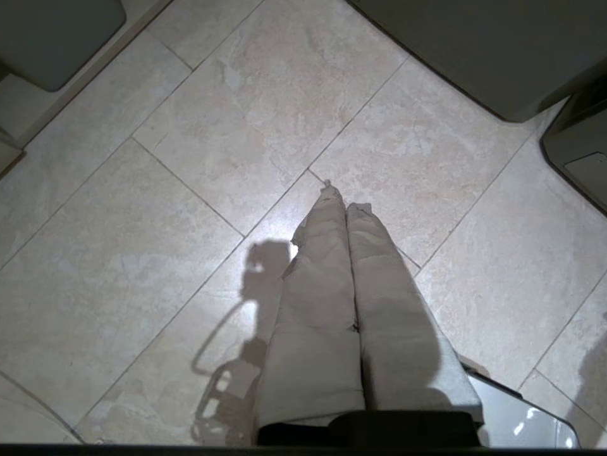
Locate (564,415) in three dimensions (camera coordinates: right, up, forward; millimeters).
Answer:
(598, -430, 928)

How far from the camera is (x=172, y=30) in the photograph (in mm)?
1012

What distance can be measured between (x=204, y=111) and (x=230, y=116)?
63 millimetres

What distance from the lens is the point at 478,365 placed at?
36.82 inches

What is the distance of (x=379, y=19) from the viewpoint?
100.4 centimetres

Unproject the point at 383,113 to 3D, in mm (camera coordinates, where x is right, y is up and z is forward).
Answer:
(194, 280, 1012)

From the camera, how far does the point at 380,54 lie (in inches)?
40.74

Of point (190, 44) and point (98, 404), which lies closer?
point (98, 404)

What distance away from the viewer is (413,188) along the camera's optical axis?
988mm

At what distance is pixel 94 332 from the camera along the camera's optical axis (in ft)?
2.985

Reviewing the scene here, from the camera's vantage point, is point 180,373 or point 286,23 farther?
point 286,23

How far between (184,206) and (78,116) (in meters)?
0.332

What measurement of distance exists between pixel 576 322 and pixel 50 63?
4.248ft

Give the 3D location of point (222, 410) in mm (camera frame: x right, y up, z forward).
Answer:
(-180, -400, 901)

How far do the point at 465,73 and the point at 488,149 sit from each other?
19.2 cm

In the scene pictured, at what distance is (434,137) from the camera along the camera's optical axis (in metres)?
1.009

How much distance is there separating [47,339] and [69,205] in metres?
0.301

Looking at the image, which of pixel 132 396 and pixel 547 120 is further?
pixel 547 120

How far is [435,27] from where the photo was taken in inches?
35.22

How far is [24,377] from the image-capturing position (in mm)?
892

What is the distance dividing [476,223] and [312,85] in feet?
1.696
